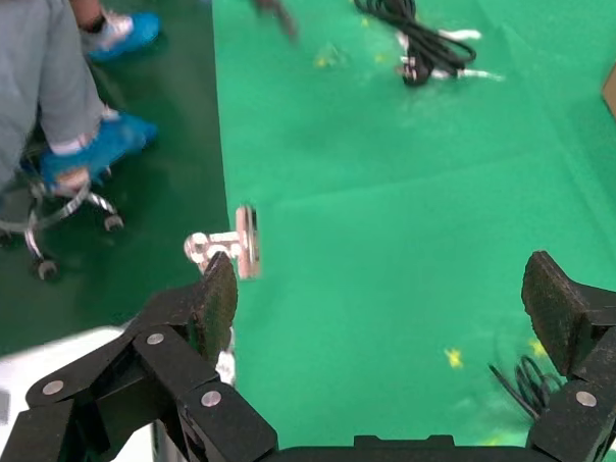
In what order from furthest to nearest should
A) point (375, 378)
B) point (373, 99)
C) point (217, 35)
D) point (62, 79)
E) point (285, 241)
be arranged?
point (62, 79), point (217, 35), point (373, 99), point (285, 241), point (375, 378)

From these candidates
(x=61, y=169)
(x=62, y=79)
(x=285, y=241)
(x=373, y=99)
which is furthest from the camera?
(x=61, y=169)

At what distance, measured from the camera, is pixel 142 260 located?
1.302 metres

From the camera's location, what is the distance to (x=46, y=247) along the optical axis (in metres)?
1.372

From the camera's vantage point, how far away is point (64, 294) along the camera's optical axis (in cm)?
128.7

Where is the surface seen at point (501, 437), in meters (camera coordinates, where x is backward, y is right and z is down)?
(-0.308, 0.140, 0.150)

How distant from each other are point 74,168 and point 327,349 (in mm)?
1147

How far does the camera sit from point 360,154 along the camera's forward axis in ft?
1.496

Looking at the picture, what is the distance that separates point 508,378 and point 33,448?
12.88 inches

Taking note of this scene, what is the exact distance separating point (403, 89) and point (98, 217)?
46.08 inches

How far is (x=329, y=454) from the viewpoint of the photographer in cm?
6.9

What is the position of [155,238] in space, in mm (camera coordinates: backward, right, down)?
(-1333, -438, 21)

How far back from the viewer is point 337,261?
0.399m

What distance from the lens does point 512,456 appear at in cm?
6.5

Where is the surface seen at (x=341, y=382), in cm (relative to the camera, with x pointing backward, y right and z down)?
(-34.6, 2.7, 11.9)

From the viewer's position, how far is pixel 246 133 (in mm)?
495

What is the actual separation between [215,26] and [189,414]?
0.607 metres

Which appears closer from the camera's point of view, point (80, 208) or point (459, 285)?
point (459, 285)

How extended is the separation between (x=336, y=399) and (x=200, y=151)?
124.6cm

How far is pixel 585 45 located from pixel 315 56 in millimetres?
316

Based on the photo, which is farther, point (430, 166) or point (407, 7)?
point (407, 7)

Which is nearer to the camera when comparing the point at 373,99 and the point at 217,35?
the point at 373,99

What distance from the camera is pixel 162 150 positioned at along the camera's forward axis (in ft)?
4.903
